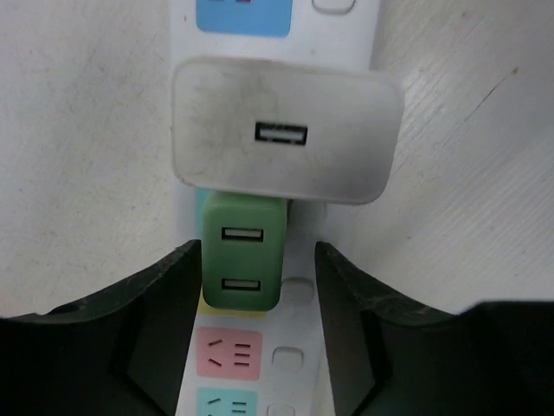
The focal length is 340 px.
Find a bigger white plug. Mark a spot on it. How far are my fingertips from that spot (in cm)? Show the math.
Where the fingertips would meet: at (258, 249), depth ≈ 14.9 cm
Bigger white plug: at (286, 130), depth ≈ 8.0 cm
Forward = object depth − fingertip depth = 8.0 − 14.9 = -6.9 cm
Right of the fingertips ≈ 0.9 cm
Down from the fingertips ≈ -3.6 cm
Straight-line distance = √(forward² + right² + down²) = √((-6.9)² + 0.9² + (-3.6)²) = 7.8 cm
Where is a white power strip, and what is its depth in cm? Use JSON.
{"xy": [303, 355], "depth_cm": 17.7}
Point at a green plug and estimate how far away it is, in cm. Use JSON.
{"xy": [244, 251], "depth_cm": 10.4}
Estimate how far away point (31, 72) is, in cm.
15.9
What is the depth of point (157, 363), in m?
0.095
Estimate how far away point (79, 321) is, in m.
0.061
